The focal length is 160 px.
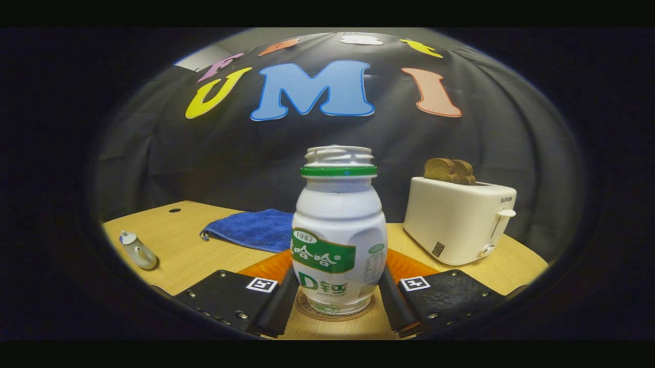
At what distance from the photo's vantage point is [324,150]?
80 millimetres

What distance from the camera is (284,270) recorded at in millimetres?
97

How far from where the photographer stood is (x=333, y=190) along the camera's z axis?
0.260 feet

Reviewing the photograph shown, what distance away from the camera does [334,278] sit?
0.261ft

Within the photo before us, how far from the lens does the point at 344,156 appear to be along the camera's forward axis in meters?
0.078

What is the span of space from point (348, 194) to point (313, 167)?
0.079 ft

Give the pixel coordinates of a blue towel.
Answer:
[256, 230]

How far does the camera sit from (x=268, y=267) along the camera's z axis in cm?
9.7

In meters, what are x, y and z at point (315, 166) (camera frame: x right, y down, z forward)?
(-0.007, -0.018, 0.080)

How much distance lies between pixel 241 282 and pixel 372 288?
0.096 metres

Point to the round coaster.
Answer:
(307, 312)

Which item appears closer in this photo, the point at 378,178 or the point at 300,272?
the point at 300,272

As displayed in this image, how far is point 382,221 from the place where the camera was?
0.283 feet

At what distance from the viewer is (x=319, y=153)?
8.0 centimetres

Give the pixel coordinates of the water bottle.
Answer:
(337, 240)

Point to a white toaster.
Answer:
(458,220)

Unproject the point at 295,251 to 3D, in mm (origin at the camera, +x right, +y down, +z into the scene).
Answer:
(-20, 39, 89)

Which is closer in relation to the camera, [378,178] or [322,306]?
[322,306]

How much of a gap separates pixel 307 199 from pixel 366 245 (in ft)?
0.140

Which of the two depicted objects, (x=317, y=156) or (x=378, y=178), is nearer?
(x=317, y=156)
